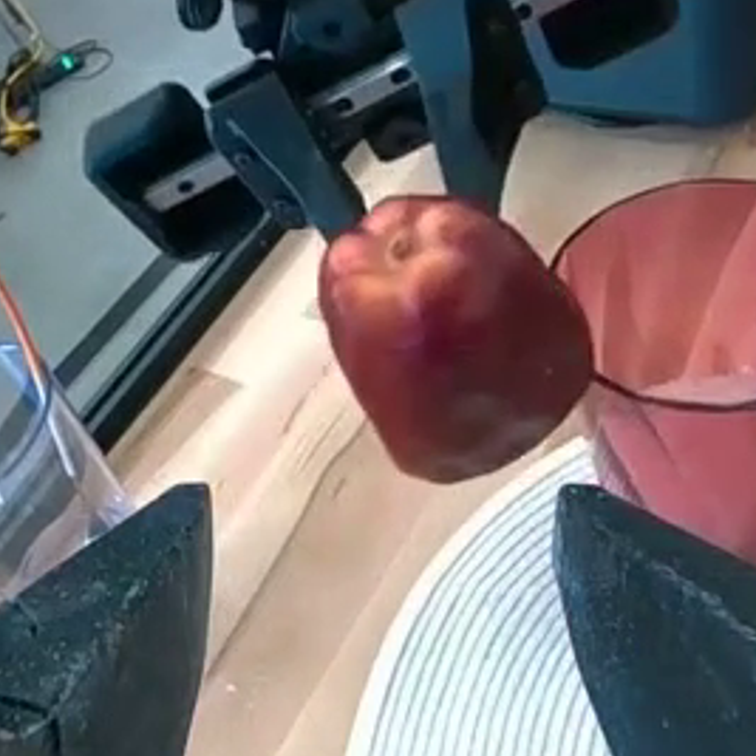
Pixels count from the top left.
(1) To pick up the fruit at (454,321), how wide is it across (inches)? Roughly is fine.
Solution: 2 in
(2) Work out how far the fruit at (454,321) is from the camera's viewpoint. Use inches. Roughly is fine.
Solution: 8 in
